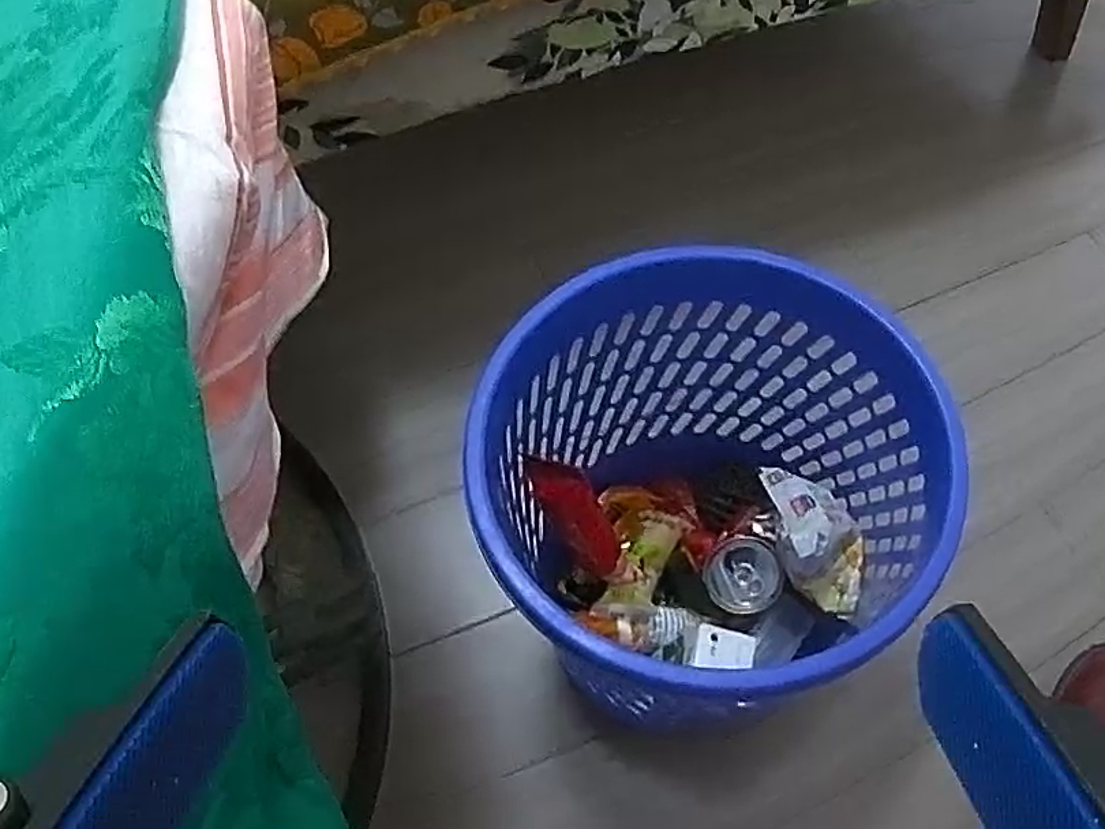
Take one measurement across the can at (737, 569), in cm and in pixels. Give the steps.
True span ≈ 5.6 cm
Edge pixels: (715, 547), (773, 605)
Span in pixels = √((773 - 715)² + (605 - 547)²) = 82 px
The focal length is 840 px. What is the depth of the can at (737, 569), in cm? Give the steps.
Depth = focal length × true span / span in pixels = 840 × 5.6 / 82 = 57.4 cm
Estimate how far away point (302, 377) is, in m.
0.75
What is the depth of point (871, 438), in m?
0.48
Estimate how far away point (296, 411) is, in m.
0.73
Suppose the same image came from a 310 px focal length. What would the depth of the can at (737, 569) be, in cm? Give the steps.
Depth = focal length × true span / span in pixels = 310 × 5.6 / 82 = 21.2 cm
